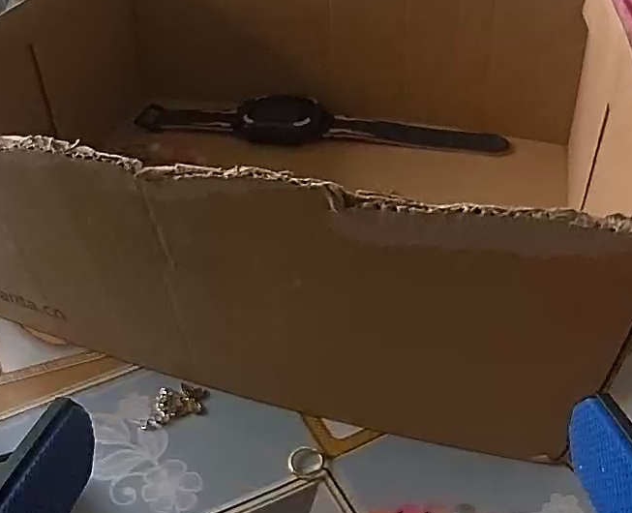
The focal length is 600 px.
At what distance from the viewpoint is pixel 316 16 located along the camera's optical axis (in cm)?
33.6

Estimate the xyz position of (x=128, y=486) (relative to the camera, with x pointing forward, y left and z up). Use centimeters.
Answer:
(19.9, 6.9, -8.4)

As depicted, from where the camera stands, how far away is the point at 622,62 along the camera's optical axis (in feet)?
0.629

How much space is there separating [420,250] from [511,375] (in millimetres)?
53

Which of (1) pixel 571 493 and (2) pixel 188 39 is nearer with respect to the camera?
(1) pixel 571 493

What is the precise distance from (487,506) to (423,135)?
0.752ft

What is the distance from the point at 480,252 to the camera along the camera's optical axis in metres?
0.136

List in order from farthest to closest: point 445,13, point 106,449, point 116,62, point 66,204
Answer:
point 116,62 → point 445,13 → point 106,449 → point 66,204

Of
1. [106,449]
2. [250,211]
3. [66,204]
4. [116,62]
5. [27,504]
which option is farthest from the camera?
[116,62]

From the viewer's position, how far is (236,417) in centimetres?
22.0

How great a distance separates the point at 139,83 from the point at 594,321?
35.2 cm

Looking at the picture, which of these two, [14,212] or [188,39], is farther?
[188,39]

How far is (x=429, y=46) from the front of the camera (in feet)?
1.069

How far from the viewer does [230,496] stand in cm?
19.5

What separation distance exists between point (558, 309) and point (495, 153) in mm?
214

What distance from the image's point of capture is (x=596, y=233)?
0.122 meters

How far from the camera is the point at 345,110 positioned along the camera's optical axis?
37.3 centimetres

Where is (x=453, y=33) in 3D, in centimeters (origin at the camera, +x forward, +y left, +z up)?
(31.5, -7.8, 12.7)

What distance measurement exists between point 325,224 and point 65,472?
8.4 cm

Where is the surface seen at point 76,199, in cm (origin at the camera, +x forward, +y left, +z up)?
(17.2, 7.4, 1.7)

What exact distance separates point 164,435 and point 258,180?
121 millimetres

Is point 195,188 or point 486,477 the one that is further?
point 486,477

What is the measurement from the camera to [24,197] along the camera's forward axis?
183 mm
